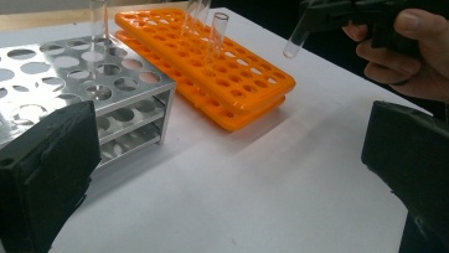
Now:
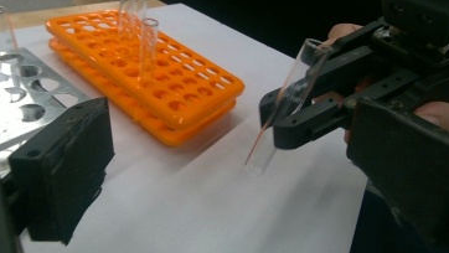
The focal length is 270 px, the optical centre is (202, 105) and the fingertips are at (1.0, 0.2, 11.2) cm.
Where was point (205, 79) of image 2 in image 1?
[259, 74]
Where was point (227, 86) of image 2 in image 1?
[280, 81]
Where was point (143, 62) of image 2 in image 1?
[206, 54]
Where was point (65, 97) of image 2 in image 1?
[141, 79]
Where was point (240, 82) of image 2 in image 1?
[291, 79]
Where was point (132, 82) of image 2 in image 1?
[196, 71]
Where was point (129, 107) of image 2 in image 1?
[190, 94]
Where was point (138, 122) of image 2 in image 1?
[198, 107]
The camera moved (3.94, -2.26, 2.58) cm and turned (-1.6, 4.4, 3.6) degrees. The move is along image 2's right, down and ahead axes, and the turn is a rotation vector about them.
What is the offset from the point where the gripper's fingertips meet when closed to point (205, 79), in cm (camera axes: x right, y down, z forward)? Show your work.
Match in image 1: (259, 74)
Lens distortion: small
Corrected for the turn = (259, 74) rotated by (1.6, -4.4, -3.6) degrees = (236, 64)
Disparity in x = 236 - 205 = 31 px
Pixels from centre = 236 - 202 = 34 px
Depth = (focal length × move right - pixels from centre × move ahead) / disparity = (270 × 3.94 - 34 × 2.58) / 31 = (1063.8 - 87.72) / 31 = 976.08 / 31 = 31.5 cm
Right of the camera = (x - centre x) × depth / focal length = (205 - 202) × 31.5 / 270 = 0.3 cm
Down from the camera = (y - centre y) × depth / focal length = (79 - 105) × 31.5 / 270 = -3.0 cm
Offset = (right, down, depth) - fingertips = (0.3, -3.0, 31.5) - (1.0, 0.2, 11.2) = (-0.7, -3.2, 20.3) cm
If I closed now, would that point be between the fingertips? no
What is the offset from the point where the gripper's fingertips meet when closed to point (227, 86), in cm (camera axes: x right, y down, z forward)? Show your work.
Match in image 1: (280, 81)
Lens distortion: small
Corrected for the turn = (280, 81) rotated by (1.6, -4.4, -3.6) degrees = (256, 70)
Disparity in x = 256 - 227 = 29 px
Pixels from centre = 256 - 202 = 54 px
Depth = (focal length × move right - pixels from centre × move ahead) / disparity = (270 × 3.94 - 54 × 2.58) / 29 = (1063.8 - 139.32) / 29 = 924.48 / 29 = 31.9 cm
Right of the camera = (x - centre x) × depth / focal length = (227 - 202) × 31.9 / 270 = 3.0 cm
Down from the camera = (y - centre y) × depth / focal length = (86 - 105) × 31.9 / 270 = -2.2 cm
Offset = (right, down, depth) - fingertips = (3.0, -2.2, 31.9) - (1.0, 0.2, 11.2) = (2.0, -2.4, 20.7) cm
If I closed now, would that point be between the fingertips? no
